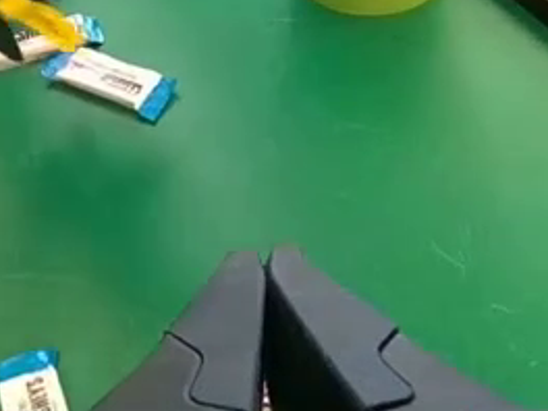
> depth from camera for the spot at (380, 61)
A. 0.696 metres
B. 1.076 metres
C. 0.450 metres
C
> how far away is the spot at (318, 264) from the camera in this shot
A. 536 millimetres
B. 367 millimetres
B
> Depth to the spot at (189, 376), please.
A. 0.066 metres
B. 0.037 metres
A
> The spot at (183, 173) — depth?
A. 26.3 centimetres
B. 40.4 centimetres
B
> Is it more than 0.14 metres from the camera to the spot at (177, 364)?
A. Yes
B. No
B
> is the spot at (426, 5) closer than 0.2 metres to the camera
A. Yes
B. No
B
